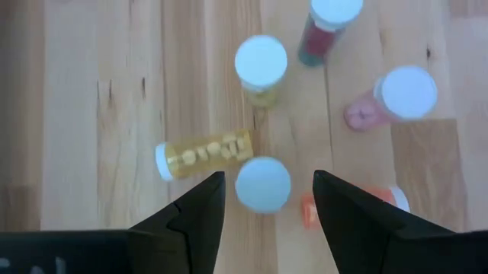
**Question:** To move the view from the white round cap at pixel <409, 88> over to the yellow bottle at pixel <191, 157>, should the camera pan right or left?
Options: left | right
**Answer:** left

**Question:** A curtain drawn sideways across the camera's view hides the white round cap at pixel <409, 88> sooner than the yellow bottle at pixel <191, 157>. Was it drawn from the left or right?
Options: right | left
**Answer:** right

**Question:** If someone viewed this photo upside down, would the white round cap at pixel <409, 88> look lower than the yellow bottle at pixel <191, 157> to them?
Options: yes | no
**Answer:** yes

